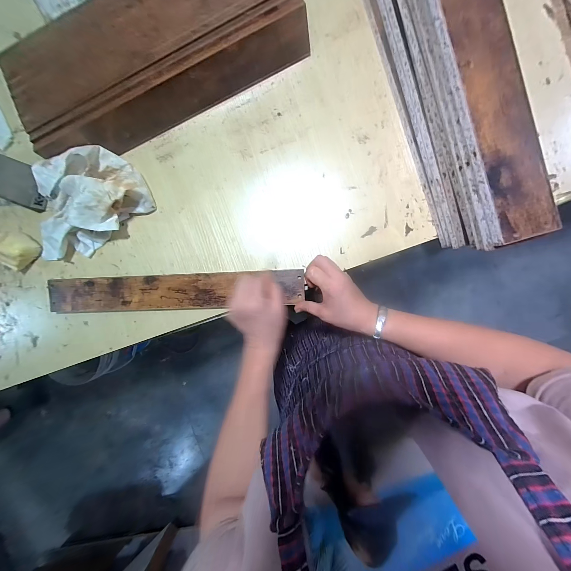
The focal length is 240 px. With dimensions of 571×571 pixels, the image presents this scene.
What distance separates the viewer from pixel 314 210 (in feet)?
1.371

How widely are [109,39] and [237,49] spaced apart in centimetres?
19.3

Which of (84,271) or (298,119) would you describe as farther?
(84,271)

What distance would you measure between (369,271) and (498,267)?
774 millimetres

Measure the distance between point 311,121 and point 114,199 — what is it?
34.2cm

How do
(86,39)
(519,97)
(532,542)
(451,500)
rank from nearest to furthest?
(532,542), (451,500), (519,97), (86,39)

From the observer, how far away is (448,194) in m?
0.351

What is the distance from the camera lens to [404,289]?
124.6 centimetres

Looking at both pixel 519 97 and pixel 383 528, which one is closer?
pixel 383 528

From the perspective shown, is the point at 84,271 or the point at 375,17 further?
the point at 84,271

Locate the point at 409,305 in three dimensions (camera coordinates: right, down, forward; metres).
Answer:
(0.646, 0.105, 1.260)

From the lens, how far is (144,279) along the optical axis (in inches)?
16.71

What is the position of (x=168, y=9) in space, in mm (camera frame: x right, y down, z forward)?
(-169, -401, 350)

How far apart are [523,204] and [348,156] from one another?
24.5 cm

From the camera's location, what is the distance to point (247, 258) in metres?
0.429

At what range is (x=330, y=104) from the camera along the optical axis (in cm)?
40.1

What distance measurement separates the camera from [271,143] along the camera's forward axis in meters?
0.413

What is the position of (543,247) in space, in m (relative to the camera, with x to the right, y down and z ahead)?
(1.359, -0.200, 1.274)

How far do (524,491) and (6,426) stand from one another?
2183 mm

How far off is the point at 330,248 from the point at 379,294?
3.225 feet

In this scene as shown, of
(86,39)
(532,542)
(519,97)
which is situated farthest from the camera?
(86,39)

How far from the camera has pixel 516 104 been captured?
0.839ft

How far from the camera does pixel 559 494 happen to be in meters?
0.132
